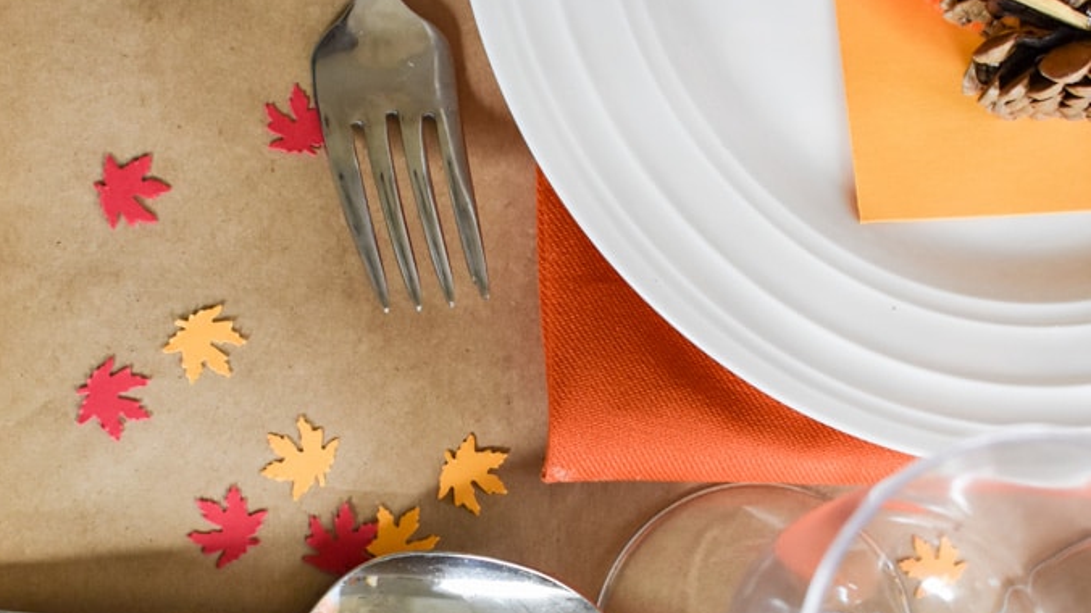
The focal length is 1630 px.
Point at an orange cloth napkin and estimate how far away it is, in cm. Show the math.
Position in the image: (659, 389)
Edge pixels: (539, 291), (862, 484)
Size in the image = √((862 - 539)² + (484 - 291)²) = 376 px
Real size ≈ 8.1 cm
Distance = focal length × real size / size in the image = 1630 × 8.1 / 376 = 35.1 cm
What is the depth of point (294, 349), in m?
0.36
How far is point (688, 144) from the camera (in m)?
0.32
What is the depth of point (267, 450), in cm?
35.5
